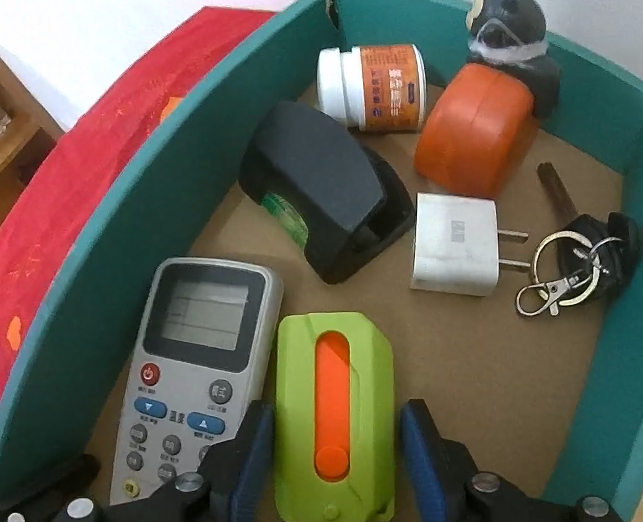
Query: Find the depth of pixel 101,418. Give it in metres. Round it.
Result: Estimated at 0.14 m.
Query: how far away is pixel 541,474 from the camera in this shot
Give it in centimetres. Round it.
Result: It's roughly 10 cm from the lens.
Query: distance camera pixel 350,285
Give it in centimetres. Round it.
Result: Close to 14 cm.
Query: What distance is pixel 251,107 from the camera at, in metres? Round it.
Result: Its depth is about 0.16 m.
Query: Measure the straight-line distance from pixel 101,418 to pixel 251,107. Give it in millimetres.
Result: It's about 152 mm.
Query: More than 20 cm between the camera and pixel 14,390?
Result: No.
